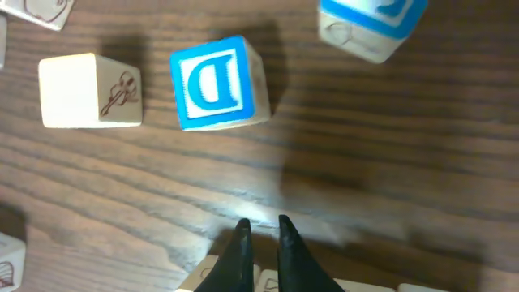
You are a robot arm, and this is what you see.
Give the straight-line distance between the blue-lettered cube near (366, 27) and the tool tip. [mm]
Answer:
82
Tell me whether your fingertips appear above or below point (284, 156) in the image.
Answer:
below
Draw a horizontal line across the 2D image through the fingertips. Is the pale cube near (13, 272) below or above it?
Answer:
below
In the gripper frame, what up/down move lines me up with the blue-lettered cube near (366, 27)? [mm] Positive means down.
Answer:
-71
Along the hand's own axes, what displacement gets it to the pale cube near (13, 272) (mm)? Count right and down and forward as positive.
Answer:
-148, +66, +39
